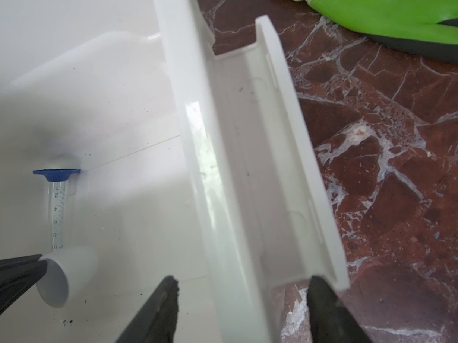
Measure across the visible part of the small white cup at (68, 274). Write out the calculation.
True size ≈ 4.1 cm
Edges: (48, 254), (81, 288)
Size in the image = √((81 - 48)² + (288 - 254)²) = 47 px
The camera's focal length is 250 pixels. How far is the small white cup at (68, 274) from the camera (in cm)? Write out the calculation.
Depth = focal length · true size / size in the image = 250 · 4.1 / 47 = 21.8 cm
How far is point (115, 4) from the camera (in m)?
0.146
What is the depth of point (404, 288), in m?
0.199
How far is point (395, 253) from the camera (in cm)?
20.4
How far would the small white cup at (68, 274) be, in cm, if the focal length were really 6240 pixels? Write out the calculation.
Depth = focal length · true size / size in the image = 6240 · 4.1 / 47 = 544.3 cm
